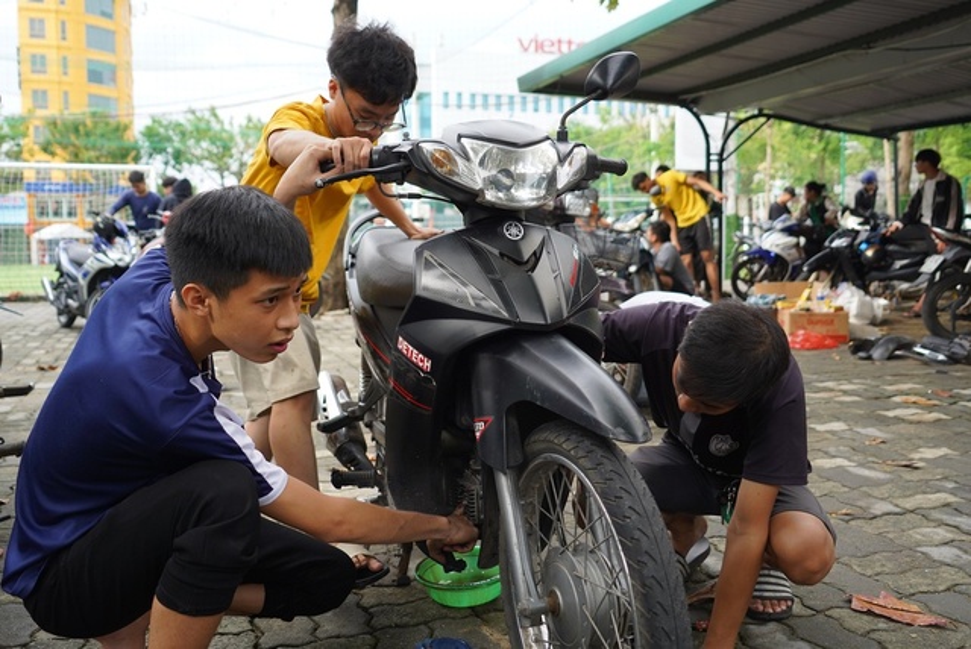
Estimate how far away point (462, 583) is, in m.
2.63
